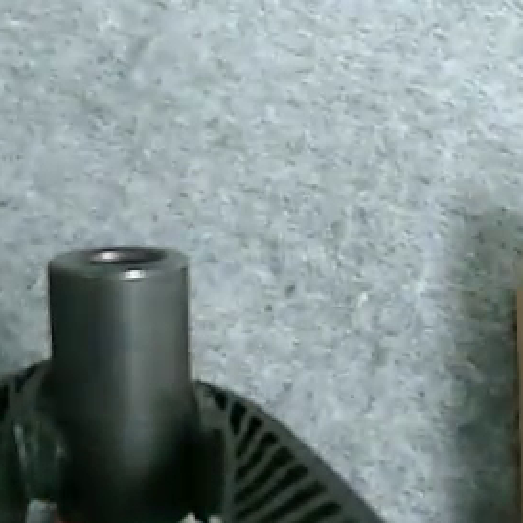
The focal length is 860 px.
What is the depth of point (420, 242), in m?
0.251
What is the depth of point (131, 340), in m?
0.110
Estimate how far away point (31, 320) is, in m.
0.201
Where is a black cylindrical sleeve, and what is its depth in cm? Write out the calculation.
Position in the image: (115, 347)
Endpoints: (49, 397), (194, 387)
Apparent size = sqrt((194 - 49)**2 + (397 - 387)**2) = 145 px
True size ~ 2.0 cm
Depth = focal length * true size / apparent size = 860 * 2.0 / 145 = 11.9 cm
